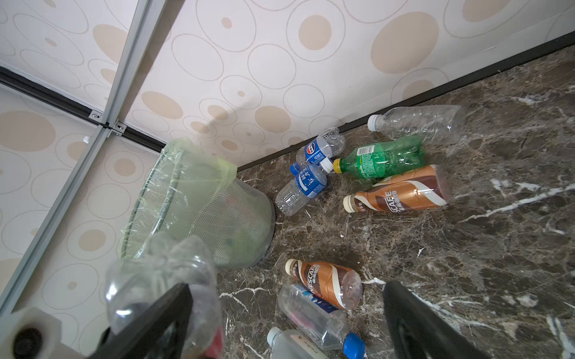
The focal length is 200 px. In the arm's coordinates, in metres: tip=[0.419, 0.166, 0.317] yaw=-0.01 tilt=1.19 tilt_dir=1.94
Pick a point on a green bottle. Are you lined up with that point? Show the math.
Green bottle: at (380, 160)
Spot straight below the gripper: (429, 306)
Offset right in the picture ~ 0.006 m (measured parallel to the ground, though from here the point appears left of the landing spot)
Offset up in the picture ~ 0.205 m
Picture right, in the arm's axes = (cos(yaw), sin(yaw)) = (cos(-0.01), sin(-0.01)) = (1.000, -0.010)
Picture up, in the arm's axes = (-sin(yaw), cos(yaw)) = (0.010, 1.000)
Move = offset right * picture right + offset up * picture up = 0.006 * (1.000, -0.010) + 0.205 * (0.010, 1.000) = (0.008, 0.205) m
Target = tip + move = (0.419, 0.166) + (0.008, 0.205) = (0.427, 0.371) m
Distance to move = sqrt(0.008**2 + 0.205**2) = 0.205 m
Lined up (within 0.02 m)? 0.205 >= 0.02, so no
